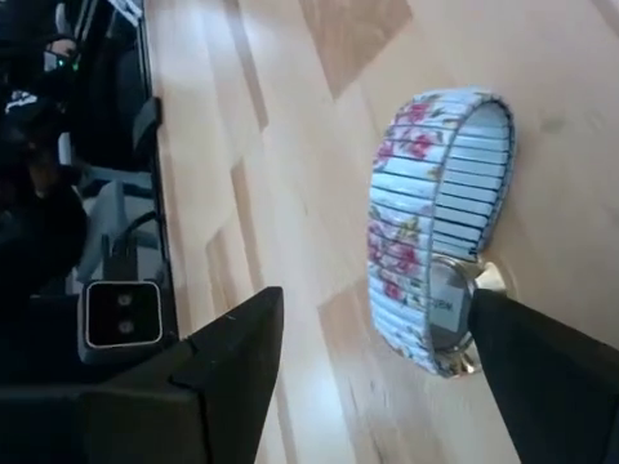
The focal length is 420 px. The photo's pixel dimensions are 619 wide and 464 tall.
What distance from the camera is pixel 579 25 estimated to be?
100 mm

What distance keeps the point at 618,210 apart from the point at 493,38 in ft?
0.202

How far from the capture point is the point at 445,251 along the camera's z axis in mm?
120

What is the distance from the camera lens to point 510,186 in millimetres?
111

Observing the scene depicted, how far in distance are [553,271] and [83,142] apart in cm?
67.8

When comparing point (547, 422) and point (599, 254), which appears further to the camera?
point (599, 254)

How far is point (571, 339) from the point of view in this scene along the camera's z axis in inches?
2.84

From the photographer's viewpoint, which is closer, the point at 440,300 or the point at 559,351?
the point at 559,351

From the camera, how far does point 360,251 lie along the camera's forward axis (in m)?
0.155

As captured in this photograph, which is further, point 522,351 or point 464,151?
point 464,151

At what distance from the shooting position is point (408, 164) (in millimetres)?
93

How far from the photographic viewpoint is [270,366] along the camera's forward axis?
93 millimetres

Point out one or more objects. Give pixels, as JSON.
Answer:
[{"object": "stretch-band watch", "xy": [437, 245]}]

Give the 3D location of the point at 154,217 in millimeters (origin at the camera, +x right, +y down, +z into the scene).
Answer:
(-121, -12, 339)

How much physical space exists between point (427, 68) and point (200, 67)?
0.203 meters

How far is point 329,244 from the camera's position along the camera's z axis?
0.557 feet

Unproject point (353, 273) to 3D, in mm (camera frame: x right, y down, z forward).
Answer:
(17, 16, 156)

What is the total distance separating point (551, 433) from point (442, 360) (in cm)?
3.5
